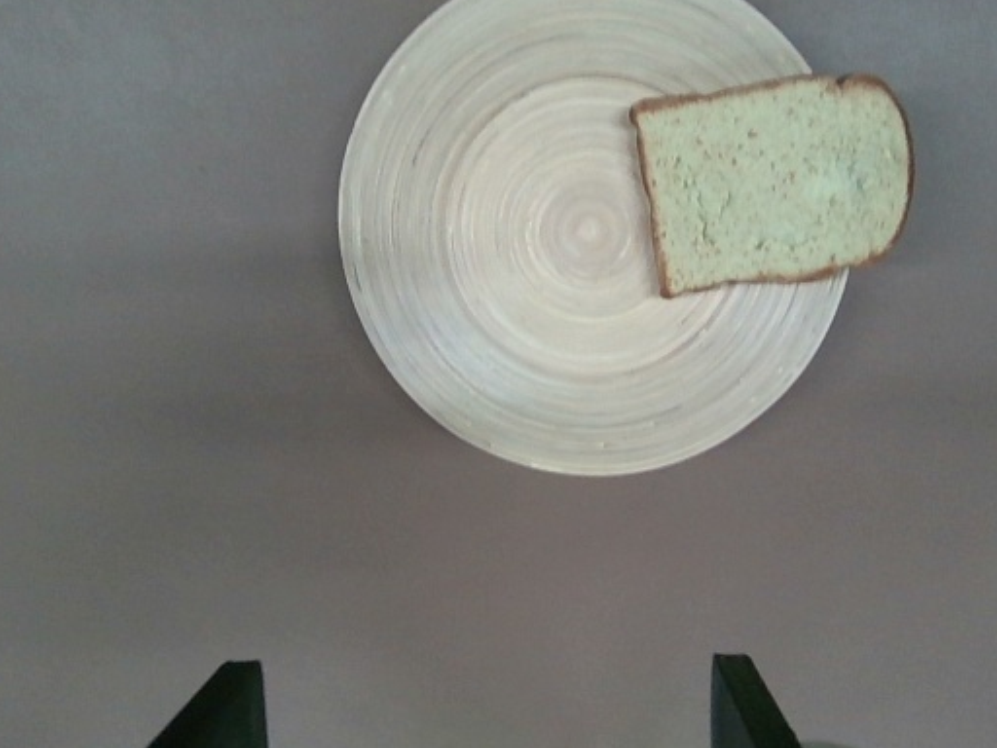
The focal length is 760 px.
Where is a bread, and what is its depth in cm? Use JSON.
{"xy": [777, 182], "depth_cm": 41.0}
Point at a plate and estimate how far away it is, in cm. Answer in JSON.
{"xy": [497, 250], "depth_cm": 47.4}
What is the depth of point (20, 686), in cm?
62.3
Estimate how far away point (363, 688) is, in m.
0.602
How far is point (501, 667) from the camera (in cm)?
58.6
